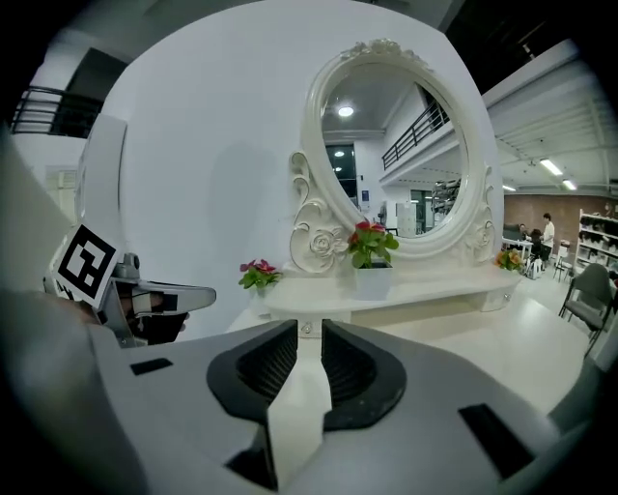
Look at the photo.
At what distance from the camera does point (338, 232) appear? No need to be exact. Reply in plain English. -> Looking through the camera, point (338, 232) is about 338 mm away.
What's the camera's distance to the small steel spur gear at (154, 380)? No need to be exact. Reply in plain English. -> I can't spot any small steel spur gear.
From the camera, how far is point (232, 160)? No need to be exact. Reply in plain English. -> Relative to the camera, point (232, 160) sits at a depth of 373 mm.
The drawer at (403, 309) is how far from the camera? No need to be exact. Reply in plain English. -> Relative to the camera, the drawer at (403, 309) sits at a depth of 310 mm.
